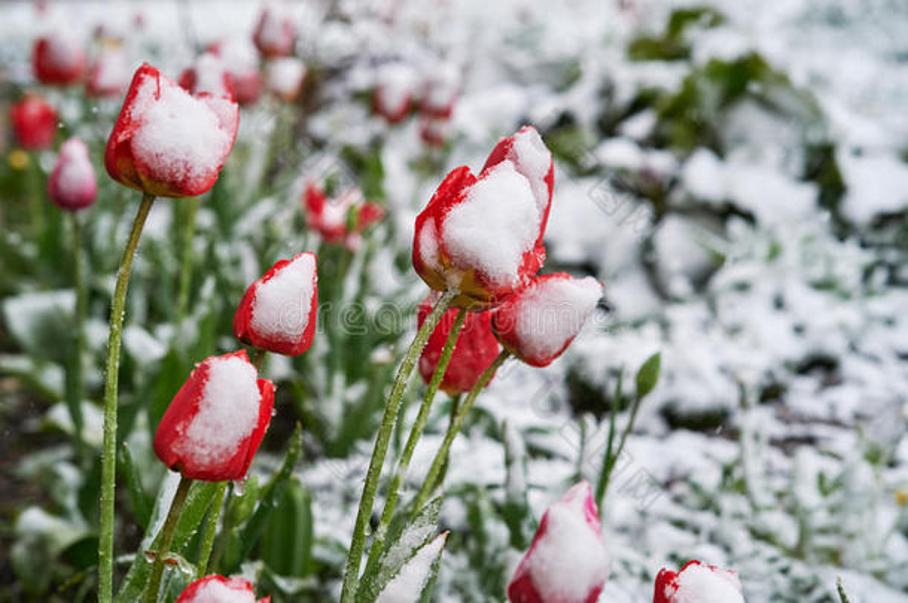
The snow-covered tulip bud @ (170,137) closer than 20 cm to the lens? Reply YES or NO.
NO

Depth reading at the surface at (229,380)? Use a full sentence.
The surface at (229,380) appears at a camera distance of 37.1 cm.

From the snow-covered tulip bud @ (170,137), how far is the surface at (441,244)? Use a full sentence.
In the real scene, the snow-covered tulip bud @ (170,137) and the surface at (441,244) are separated by 10.1 cm, point to point.

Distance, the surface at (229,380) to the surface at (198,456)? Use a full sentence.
Measured point to point, the surface at (229,380) and the surface at (198,456) are 2.6 cm apart.

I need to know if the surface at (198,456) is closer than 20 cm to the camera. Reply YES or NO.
NO

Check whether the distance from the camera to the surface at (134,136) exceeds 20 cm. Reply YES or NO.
YES

